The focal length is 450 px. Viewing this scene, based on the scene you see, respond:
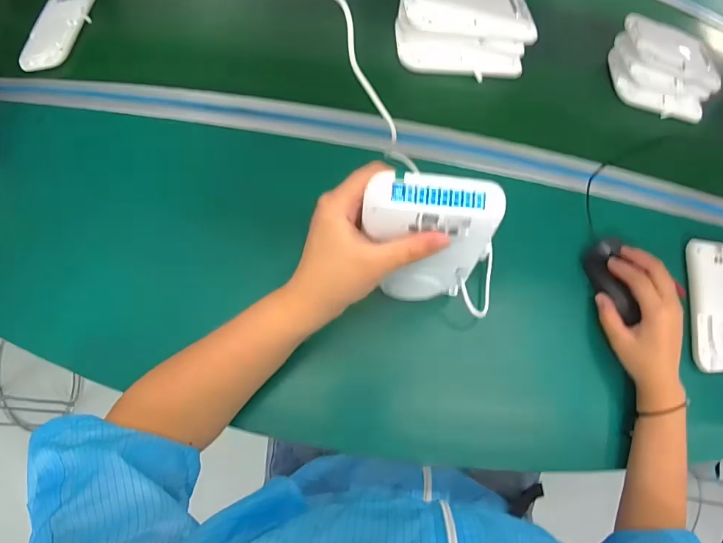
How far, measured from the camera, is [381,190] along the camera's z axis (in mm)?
286

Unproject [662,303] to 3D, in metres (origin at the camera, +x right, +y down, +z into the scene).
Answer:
(0.275, 0.038, 0.350)

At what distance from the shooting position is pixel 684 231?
439 mm

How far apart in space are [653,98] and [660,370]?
1.216 feet

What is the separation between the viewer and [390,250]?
301 mm

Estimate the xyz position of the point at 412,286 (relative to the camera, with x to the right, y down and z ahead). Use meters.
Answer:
(0.043, 0.013, 0.383)

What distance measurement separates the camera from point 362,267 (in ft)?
1.007

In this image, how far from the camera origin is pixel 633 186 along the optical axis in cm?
43.2

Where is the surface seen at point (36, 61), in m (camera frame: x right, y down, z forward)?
(-0.484, -0.287, 0.480)

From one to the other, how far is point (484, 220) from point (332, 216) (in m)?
0.104

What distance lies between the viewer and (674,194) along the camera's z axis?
438mm

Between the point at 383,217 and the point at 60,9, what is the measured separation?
634 mm

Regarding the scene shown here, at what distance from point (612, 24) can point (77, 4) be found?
2.796 ft

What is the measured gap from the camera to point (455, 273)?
36.3 cm

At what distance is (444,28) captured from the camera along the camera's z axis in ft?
1.410

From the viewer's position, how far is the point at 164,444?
30.1 centimetres
